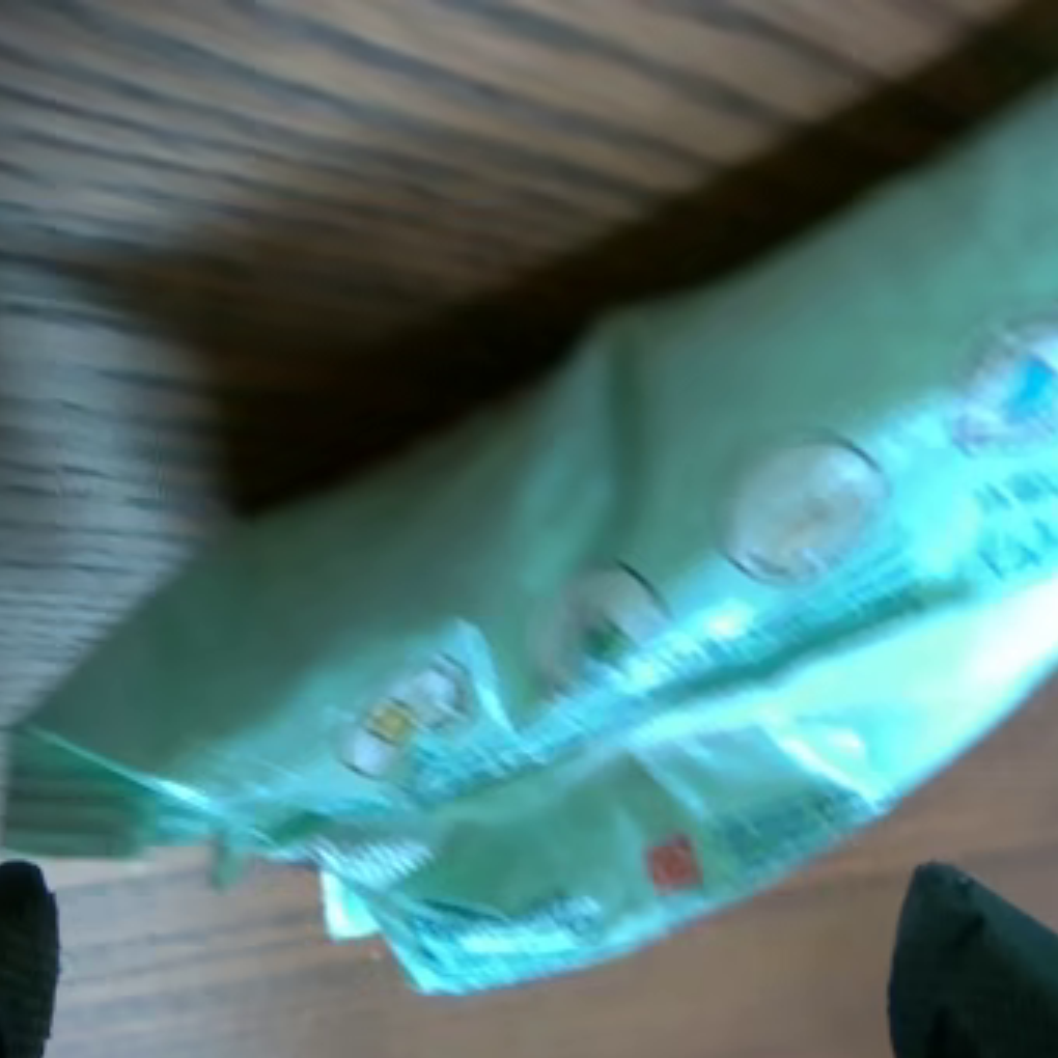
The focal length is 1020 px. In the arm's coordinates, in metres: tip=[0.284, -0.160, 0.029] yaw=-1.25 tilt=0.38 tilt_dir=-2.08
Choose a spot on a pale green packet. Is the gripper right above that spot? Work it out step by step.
Pale green packet: at (539, 686)
Going straight down, the gripper lands at: (434, 874)
Gap right in the image ≈ 0.009 m
Gap up in the image ≈ 0.027 m
Image right, in the arm's axes = (cos(yaw), sin(yaw)) = (cos(-1.25), sin(-1.25)) = (0.315, -0.949)
Image up, in the arm's axes = (-sin(yaw), cos(yaw)) = (0.949, 0.315)
Move = gap right × image right + gap up × image up = 0.009 × (0.315, -0.949) + 0.027 × (0.949, 0.315) = (0.028, 0.000) m
Goal = tip + move = (0.284, -0.160) + (0.028, 0.000) = (0.312, -0.160) m
Length of the move = √(0.028² + 0.000²) = 0.028 m
Lined up (within 0.02 m)? 0.028 ≥ 0.02, so no
